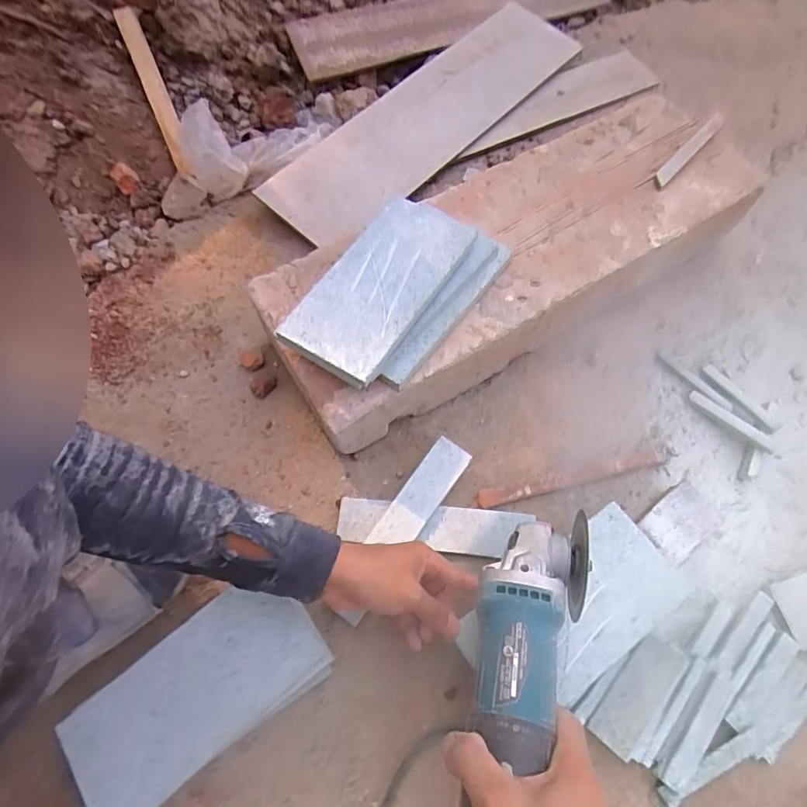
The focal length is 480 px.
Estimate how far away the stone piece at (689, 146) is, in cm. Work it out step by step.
Opposite edges: (721, 115), (655, 184)
Physical span ≈ 11.7 cm
Span in pixels = √((721 - 655)² + (184 - 115)²) = 95 px
Distance from the camera = focal length · physical span / span in pixels = 480 · 11.7 / 95 = 59.1 cm
